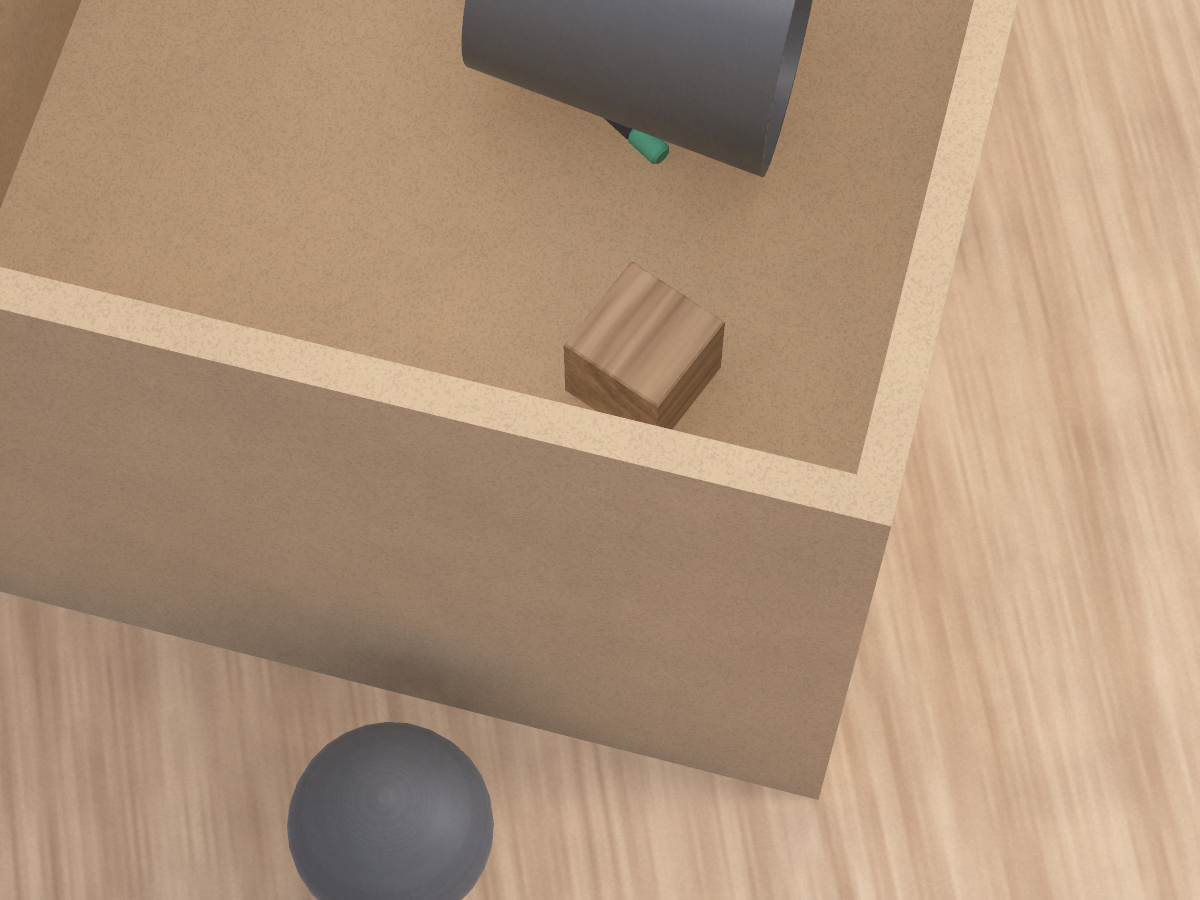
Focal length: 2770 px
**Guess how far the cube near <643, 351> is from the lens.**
I'd say 31.8 in.

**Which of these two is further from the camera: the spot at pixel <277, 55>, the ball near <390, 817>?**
The spot at pixel <277, 55> is further.

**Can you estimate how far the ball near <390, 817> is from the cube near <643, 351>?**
It comes to 6.3 in.

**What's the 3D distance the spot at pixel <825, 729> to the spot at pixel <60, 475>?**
Around 8.3 in.

